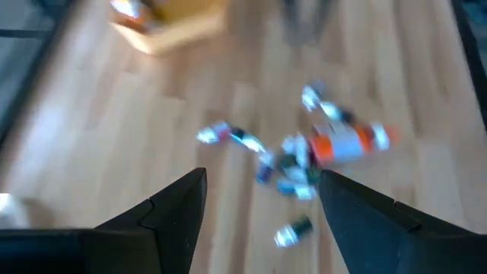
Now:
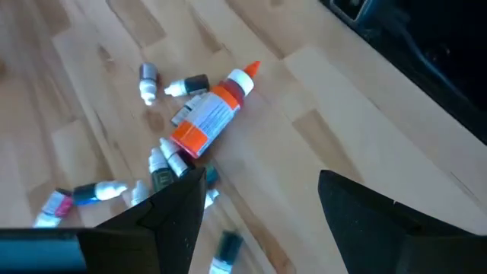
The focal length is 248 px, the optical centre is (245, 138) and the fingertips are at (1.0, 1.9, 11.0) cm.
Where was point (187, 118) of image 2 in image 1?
[329, 135]
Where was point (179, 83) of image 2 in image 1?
[336, 108]
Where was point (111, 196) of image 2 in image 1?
[252, 148]
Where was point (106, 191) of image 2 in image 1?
[249, 141]
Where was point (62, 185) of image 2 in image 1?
[229, 119]
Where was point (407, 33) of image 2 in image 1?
out of view
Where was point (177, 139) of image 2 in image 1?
[316, 145]
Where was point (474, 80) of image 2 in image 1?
out of view
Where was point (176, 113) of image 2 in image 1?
[319, 124]
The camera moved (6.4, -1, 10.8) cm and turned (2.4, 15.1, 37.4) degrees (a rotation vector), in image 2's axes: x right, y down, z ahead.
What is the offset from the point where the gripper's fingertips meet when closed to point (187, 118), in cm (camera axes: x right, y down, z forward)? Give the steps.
Same point in image 1: (329, 135)
Lens distortion: small
Without the rotation = (329, 135) rotated by (-2.4, -15.1, -37.4) degrees = (250, 117)
Disparity in x = 250 - 187 = 63 px
Pixels from centre = 250 - 245 = 5 px
Depth = (focal length * move right - pixels from centre * move ahead) / disparity = (248 * 6.4 - 5 * 10.8) / 63 = (1587.2 - 54) / 63 = 1533.2 / 63 = 24.3 cm
Right of the camera: about -5.6 cm
Down from the camera: about -2.1 cm
From the fingertips = (right, down, depth) - fingertips = (-5.6, -2.1, 24.3) - (1.0, 1.9, 11.0) = (-6.6, -4.0, 13.3) cm
If I closed now, would that point be between the fingertips? no
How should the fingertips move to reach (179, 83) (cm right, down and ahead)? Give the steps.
Same point in image 1: (336, 108)
Lens distortion: small
Without the rotation = (336, 108) rotated by (-2.4, -15.1, -37.4) degrees = (240, 93)
Disparity in x = 240 - 179 = 61 px
Pixels from centre = 240 - 245 = -5 px
Depth = (focal length * move right - pixels from centre * move ahead) / disparity = (248 * 6.4 - (-5) * 10.8) / 61 = (1587.2 - (-54)) / 61 = 1641.2 / 61 = 26.9 cm
Right of the camera = (x - centre x) * depth / focal length = (179 - 245) * 26.9 / 248 = -7.2 cm
Down from the camera = (y - centre y) * depth / focal length = (83 - 138) * 26.9 / 248 = -6.0 cm
From the fingertips = (right, down, depth) - fingertips = (-7.2, -6.0, 26.9) - (1.0, 1.9, 11.0) = (-8.2, -7.9, 15.9) cm
If I closed now, would that point be between the fingertips? no
